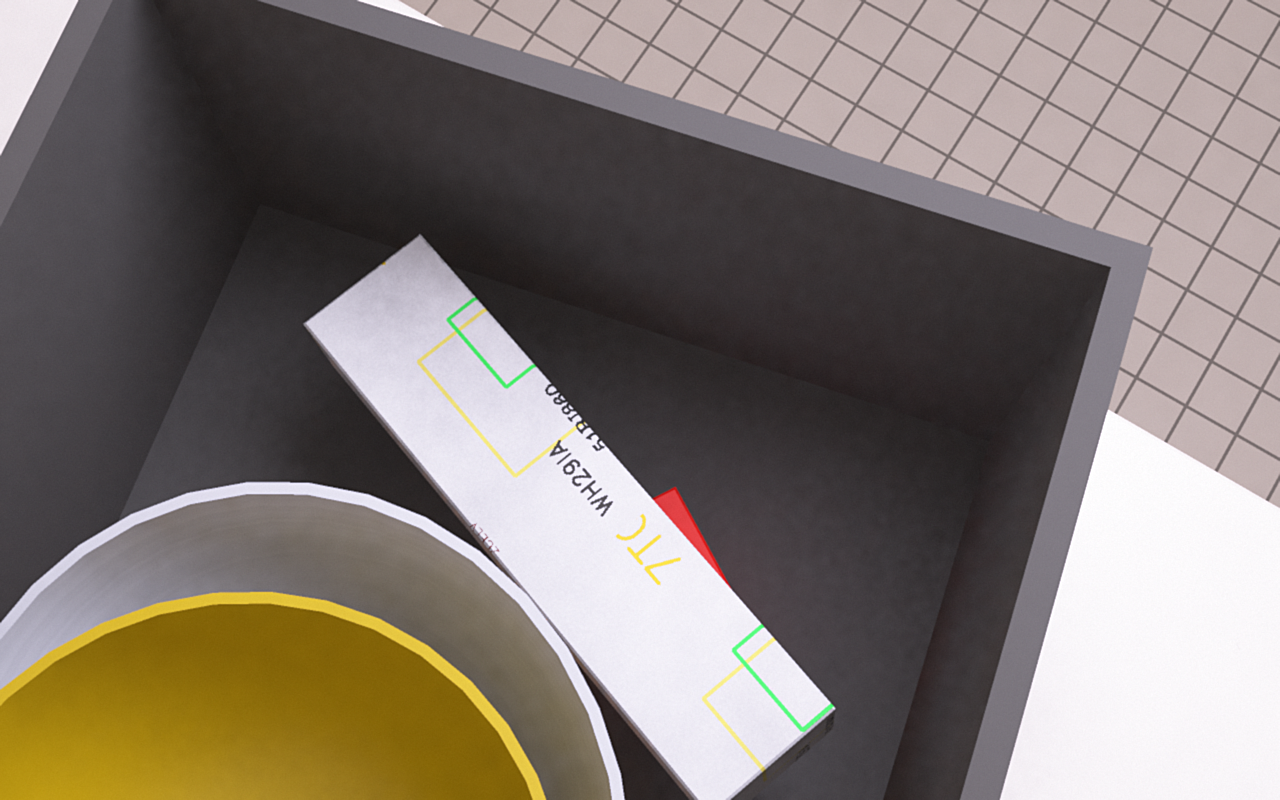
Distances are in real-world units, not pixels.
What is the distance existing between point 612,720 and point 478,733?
14.8cm

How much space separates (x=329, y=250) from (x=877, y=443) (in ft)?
0.699

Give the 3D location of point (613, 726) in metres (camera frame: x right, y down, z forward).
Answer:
(-0.009, 0.111, 0.580)

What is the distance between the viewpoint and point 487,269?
62.0 cm

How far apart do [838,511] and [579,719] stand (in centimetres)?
19.1

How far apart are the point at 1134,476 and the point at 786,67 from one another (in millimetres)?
1015

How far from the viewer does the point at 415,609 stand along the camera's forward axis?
47.0cm

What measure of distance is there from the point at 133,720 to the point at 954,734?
0.220 metres

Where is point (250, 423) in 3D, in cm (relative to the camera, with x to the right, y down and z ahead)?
(-14.0, 0.8, 61.2)

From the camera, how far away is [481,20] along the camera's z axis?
5.191 feet

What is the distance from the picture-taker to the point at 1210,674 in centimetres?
58.7

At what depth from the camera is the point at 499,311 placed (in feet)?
2.049

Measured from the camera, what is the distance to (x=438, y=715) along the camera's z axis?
1.473ft

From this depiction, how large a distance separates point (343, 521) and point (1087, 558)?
27.8cm

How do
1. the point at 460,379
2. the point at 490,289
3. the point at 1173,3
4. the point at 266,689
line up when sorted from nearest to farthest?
the point at 266,689
the point at 460,379
the point at 490,289
the point at 1173,3

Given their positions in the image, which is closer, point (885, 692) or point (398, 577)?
point (398, 577)

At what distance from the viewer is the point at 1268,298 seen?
149.8 cm

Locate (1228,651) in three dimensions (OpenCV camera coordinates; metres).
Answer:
(0.203, 0.087, 0.590)

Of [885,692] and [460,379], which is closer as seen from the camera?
[460,379]

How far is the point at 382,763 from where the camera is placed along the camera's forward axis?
1.541ft

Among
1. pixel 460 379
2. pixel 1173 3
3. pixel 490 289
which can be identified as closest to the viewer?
pixel 460 379

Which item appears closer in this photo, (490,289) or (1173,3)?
(490,289)

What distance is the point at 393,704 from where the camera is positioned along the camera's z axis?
18.00 inches
